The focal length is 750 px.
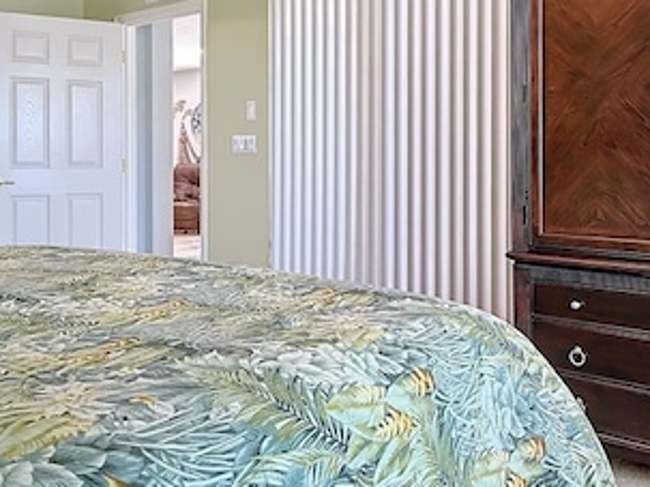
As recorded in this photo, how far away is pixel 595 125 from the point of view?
235cm

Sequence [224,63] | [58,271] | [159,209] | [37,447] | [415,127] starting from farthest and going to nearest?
[159,209] → [224,63] → [415,127] → [58,271] → [37,447]

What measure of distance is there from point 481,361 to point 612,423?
129 centimetres

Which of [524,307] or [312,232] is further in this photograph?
[312,232]

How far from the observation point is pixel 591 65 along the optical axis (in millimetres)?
2334

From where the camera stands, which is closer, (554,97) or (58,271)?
(58,271)

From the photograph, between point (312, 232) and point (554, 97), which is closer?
point (554, 97)

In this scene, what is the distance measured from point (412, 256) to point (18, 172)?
2706mm

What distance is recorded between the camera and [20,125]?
4.77m

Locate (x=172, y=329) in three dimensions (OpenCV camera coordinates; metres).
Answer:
(-0.25, 0.14, 1.26)

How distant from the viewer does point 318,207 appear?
403cm

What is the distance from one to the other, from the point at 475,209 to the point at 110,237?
2863 mm

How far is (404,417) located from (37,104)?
4.37 metres

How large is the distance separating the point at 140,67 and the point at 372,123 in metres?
2.37

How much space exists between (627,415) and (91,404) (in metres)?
1.94

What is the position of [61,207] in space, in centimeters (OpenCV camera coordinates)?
(-176, -26, 499)

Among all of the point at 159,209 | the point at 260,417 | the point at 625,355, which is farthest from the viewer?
the point at 159,209

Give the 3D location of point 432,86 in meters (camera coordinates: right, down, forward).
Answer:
(0.51, -0.74, 3.44)

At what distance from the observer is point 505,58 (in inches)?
125

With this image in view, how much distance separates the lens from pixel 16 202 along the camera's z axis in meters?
4.78

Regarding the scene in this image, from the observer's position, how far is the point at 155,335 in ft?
4.01

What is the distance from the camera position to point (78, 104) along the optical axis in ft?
16.5

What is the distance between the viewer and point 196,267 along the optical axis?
1.91 meters
